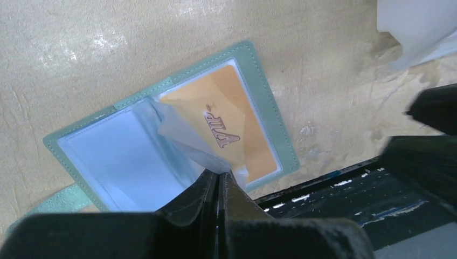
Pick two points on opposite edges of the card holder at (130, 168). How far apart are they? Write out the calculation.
Real span ≈ 16.5 cm
Edges: (84, 192), (275, 102)
Span in the image = √((275 − 84)² + (192 − 102)²) = 211 px
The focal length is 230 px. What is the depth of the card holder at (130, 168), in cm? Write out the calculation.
Distance from the camera = focal length × real span / span in the image = 230 × 16.5 / 211 = 18.0 cm
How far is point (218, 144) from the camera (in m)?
0.182
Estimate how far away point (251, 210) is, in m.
0.079
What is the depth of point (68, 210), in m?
0.182
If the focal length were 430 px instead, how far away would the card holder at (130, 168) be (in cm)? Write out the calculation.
Distance from the camera = focal length × real span / span in the image = 430 × 16.5 / 211 = 33.6 cm
